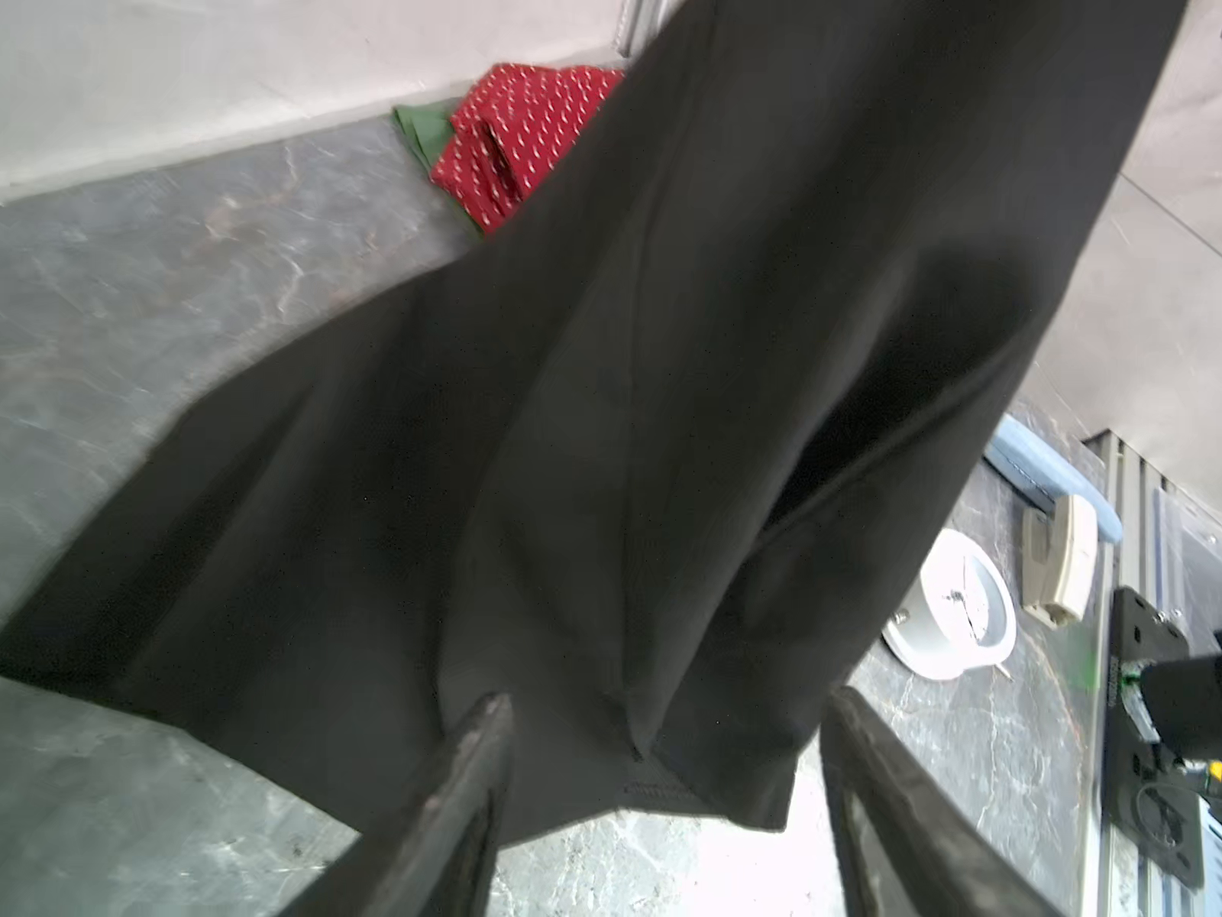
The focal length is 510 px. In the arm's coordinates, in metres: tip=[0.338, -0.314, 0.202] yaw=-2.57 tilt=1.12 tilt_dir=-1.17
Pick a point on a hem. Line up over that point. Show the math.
Hem: pixel (651, 785)
Where the gripper would land: (538, 789)
Error right in the picture ≈ 0.055 m
Error up in the picture ≈ 0.003 m
Picture right, in the arm's axes = (cos(yaw), sin(yaw)) = (cos(-2.57), sin(-2.57)) = (-0.841, -0.541)
Picture up, in the arm's axes = (-sin(yaw), cos(yaw)) = (0.541, -0.841)
Move = error right · picture right + error up · picture up = 0.055 · (-0.841, -0.541) + 0.003 · (0.541, -0.841) = (-0.045, -0.032) m
Target = tip + move = (0.338, -0.314) + (-0.045, -0.032) = (0.293, -0.346) m
Distance to move = √((-0.045)² + (-0.032)²) = 0.055 m
Lined up before moving (within 0.02 m)? 0.055 ≥ 0.02, so no
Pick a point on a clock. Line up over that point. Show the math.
Clock: pixel (960, 604)
Where the gripper would land: (538, 789)
Error right in the picture ≈ 0.258 m
Error up in the picture ≈ 0.099 m
Picture right, in the arm's axes = (cos(yaw), sin(yaw)) = (cos(-2.57), sin(-2.57)) = (-0.841, -0.541)
Picture up, in the arm's axes = (-sin(yaw), cos(yaw)) = (0.541, -0.841)
Move = error right · picture right + error up · picture up = 0.258 · (-0.841, -0.541) + 0.099 · (0.541, -0.841) = (-0.163, -0.223) m
Target = tip + move = (0.338, -0.314) + (-0.163, -0.223) = (0.175, -0.537) m
Distance to move = √((-0.163)² + (-0.223)²) = 0.276 m
Lined up before moving (within 0.02 m)? 0.276 ≥ 0.02, so no
